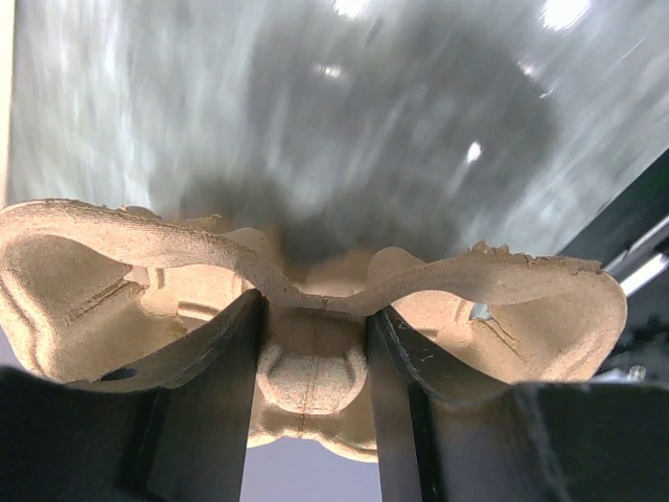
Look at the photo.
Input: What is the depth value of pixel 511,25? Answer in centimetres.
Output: I'd estimate 17.7 cm.
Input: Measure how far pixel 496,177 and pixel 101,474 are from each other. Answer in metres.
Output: That's roughly 0.220 m.
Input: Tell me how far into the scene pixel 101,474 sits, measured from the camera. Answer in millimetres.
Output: I'd estimate 49 mm.
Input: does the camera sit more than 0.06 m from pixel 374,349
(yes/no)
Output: yes
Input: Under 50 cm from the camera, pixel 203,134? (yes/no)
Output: yes
